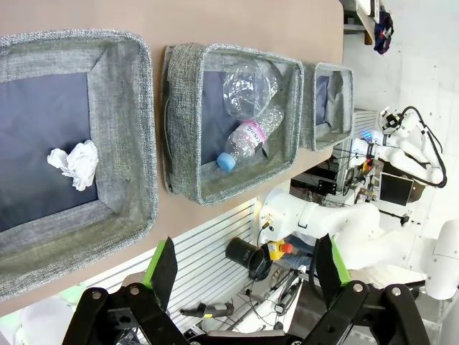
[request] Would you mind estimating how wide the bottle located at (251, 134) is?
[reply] Something like 53 mm.
